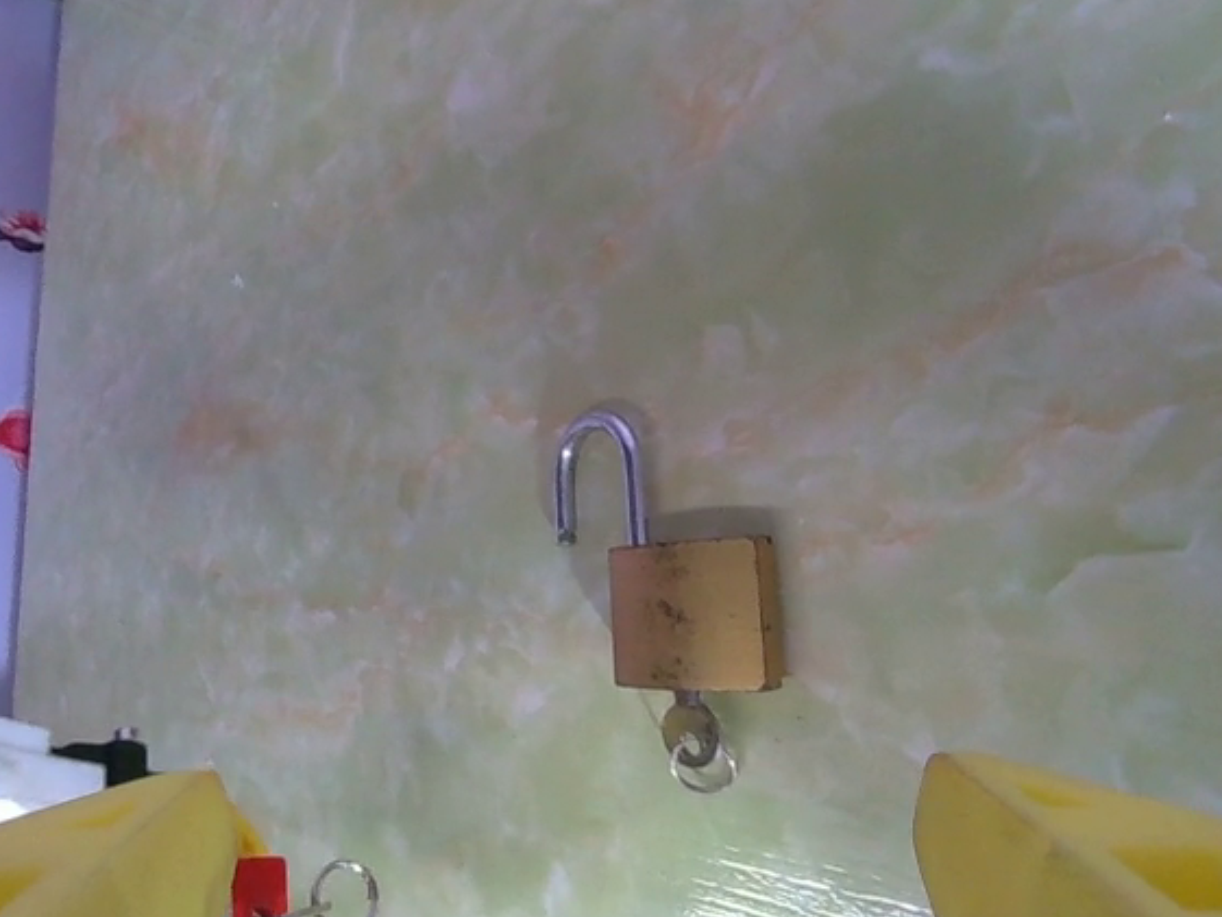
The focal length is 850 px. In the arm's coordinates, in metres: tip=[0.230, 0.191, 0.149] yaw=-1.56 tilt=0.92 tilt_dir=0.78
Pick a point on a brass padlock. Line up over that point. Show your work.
Brass padlock: pixel (693, 613)
Where the gripper would land: (975, 698)
Gap right in the picture ≈ -0.062 m
Gap up in the picture ≈ 0.021 m
Picture right, in the arm's axes = (cos(yaw), sin(yaw)) = (cos(-1.56), sin(-1.56)) = (0.011, -1.000)
Picture up, in the arm's axes = (-sin(yaw), cos(yaw)) = (1.000, 0.011)
Move = gap right · picture right + gap up · picture up = -0.062 · (0.011, -1.000) + 0.021 · (1.000, 0.011) = (0.020, 0.062) m
Goal = tip + move = (0.230, 0.191) + (0.020, 0.062) = (0.250, 0.253) m
Distance to move = √(0.020² + 0.062²) = 0.065 m
Lined up before the move (within 0.02 m)? 0.065 ≥ 0.02, so no
